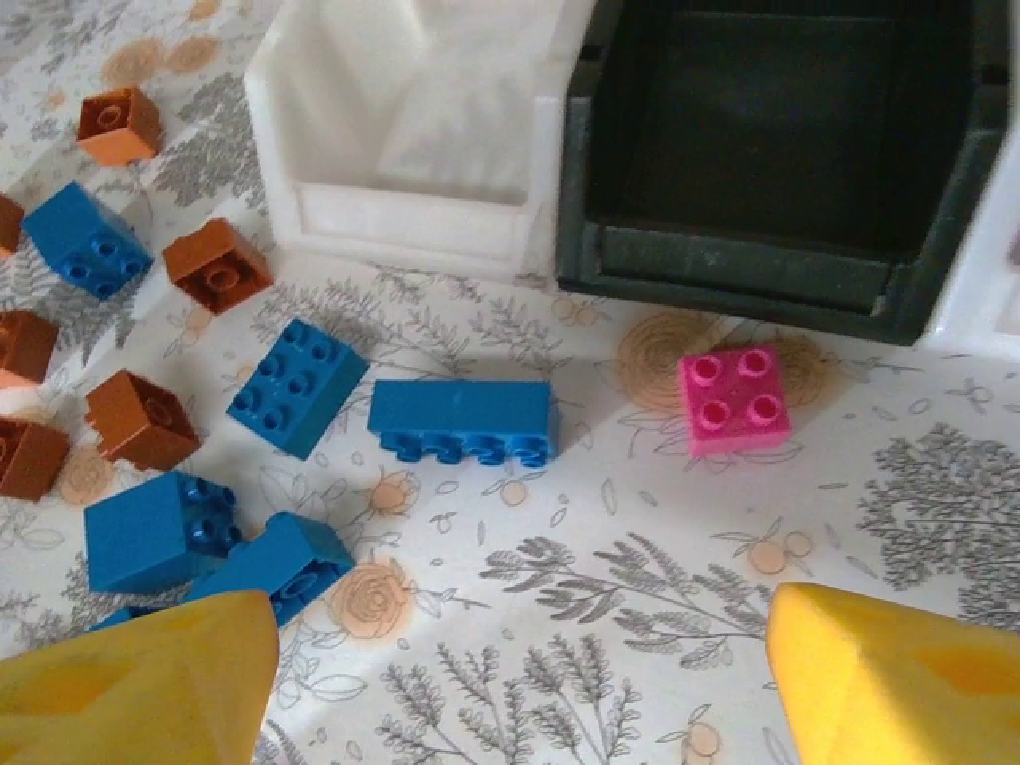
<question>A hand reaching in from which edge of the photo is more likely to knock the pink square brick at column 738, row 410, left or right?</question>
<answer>right</answer>
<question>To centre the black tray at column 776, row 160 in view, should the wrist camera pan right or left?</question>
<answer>right</answer>
